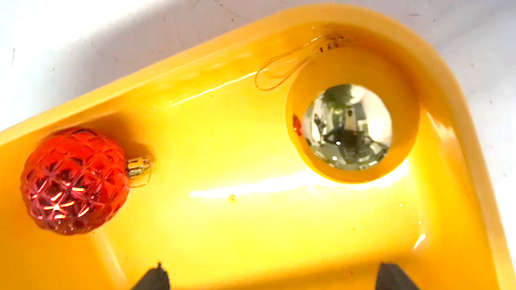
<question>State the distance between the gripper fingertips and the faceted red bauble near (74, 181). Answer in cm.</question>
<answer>About 13.5 centimeters.</answer>
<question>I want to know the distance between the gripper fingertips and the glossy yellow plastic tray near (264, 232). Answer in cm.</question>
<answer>About 11.1 centimeters.</answer>
